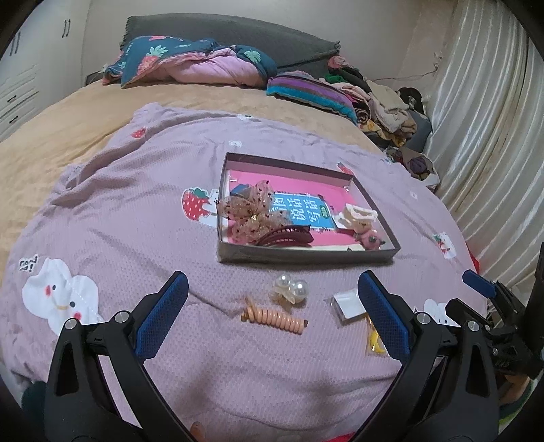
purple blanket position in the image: (135, 218)
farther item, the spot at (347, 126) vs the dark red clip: spot at (347, 126)
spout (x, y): Not in this picture
